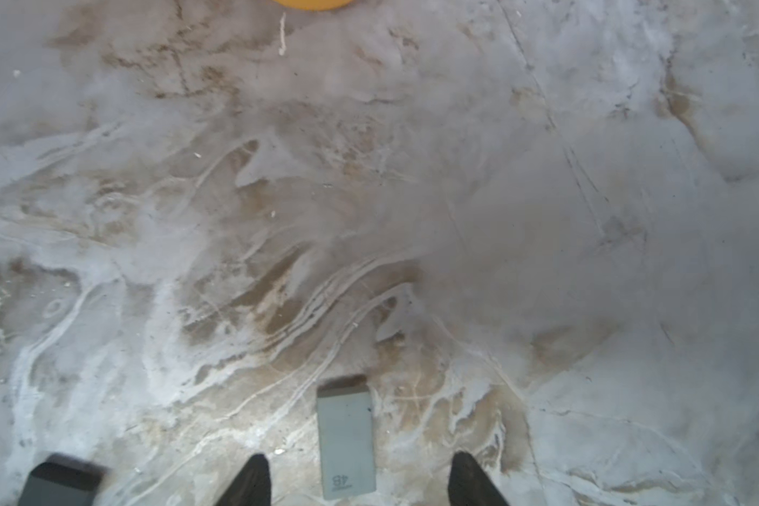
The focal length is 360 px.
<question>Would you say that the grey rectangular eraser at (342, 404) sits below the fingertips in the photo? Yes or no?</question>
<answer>no</answer>
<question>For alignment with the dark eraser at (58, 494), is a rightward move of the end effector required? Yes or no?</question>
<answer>no</answer>
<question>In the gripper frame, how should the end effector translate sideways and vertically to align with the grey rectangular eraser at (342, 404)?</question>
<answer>left 1.0 cm, down 3.8 cm</answer>
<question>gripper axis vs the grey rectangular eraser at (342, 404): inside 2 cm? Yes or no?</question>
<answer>no</answer>
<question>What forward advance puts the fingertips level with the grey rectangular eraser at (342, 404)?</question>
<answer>5.9 cm</answer>
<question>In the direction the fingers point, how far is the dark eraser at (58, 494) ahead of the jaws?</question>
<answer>2.9 cm</answer>
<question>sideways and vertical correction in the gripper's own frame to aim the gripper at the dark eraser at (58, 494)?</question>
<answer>left 12.4 cm, down 5.4 cm</answer>
